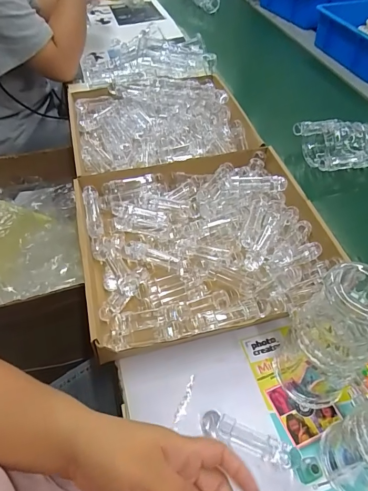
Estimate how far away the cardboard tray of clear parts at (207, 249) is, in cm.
49.1
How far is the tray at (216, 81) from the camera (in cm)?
65.7
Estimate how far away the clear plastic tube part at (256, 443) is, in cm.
35.7
